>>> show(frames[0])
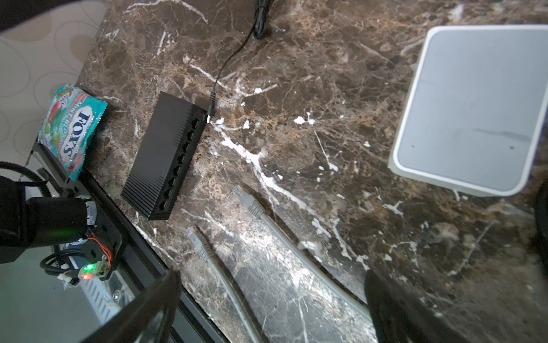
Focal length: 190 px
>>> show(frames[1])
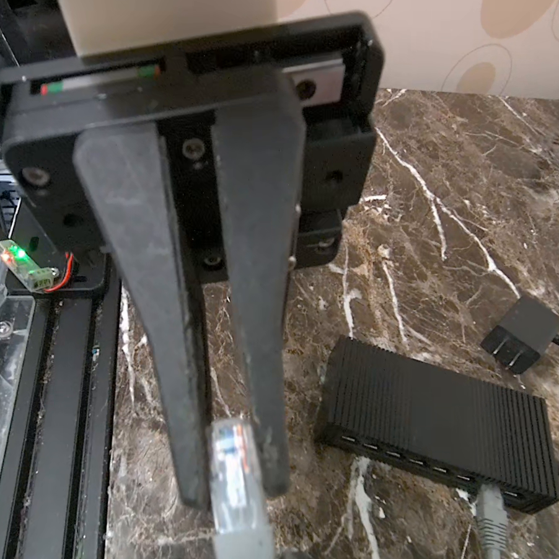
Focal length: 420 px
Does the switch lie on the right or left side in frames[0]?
left
